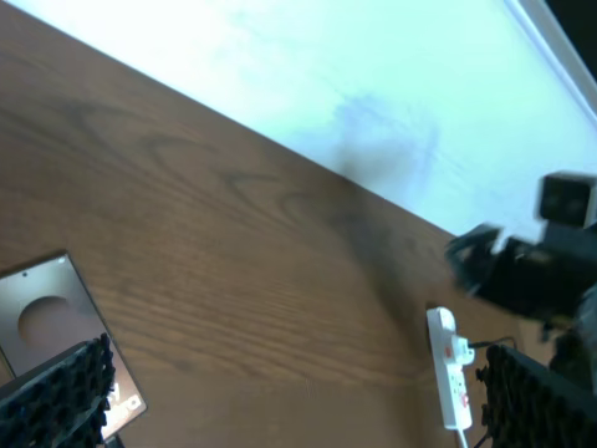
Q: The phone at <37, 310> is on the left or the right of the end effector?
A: left
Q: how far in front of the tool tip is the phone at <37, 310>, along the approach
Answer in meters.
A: 0.204
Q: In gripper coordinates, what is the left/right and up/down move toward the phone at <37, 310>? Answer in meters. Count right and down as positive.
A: -0.230, 0.144
